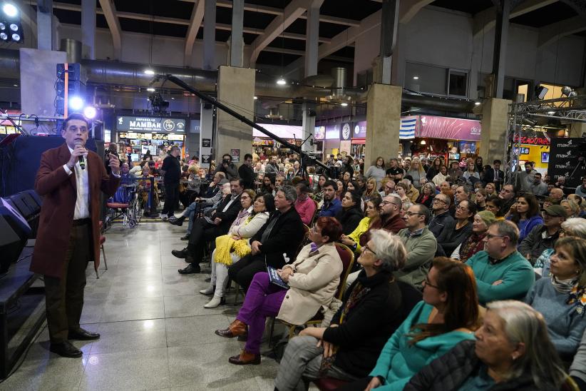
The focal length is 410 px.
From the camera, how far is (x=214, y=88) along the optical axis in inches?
458

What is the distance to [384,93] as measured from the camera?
10.6 metres

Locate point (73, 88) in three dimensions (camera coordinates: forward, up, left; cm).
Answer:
(657, 173, 353)

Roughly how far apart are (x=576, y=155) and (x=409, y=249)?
32.8ft

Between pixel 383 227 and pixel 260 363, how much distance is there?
1.80m

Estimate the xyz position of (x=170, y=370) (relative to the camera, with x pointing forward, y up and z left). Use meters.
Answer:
(2.91, -1.25, 0.87)

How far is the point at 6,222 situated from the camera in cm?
311

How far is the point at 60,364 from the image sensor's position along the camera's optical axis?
292 centimetres

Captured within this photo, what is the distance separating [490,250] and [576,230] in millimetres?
699

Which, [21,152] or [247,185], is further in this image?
[247,185]

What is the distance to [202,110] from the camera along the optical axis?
15.0 meters

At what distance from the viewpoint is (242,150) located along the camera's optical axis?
9766mm

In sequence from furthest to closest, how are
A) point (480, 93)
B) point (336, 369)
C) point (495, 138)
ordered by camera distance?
point (480, 93)
point (495, 138)
point (336, 369)

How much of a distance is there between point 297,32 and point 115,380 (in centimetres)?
1748

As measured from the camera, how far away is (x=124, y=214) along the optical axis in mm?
7945

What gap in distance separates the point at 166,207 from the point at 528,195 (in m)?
7.03

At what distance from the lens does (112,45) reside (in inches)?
715

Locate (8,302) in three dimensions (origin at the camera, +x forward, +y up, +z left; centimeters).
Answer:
(271, -71, 189)

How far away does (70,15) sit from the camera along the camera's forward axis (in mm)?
16016

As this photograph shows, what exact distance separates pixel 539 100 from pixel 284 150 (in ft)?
41.7

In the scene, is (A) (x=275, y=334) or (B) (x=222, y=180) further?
(B) (x=222, y=180)

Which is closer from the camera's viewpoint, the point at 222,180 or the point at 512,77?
the point at 222,180

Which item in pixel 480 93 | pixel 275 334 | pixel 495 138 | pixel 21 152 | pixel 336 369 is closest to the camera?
pixel 336 369
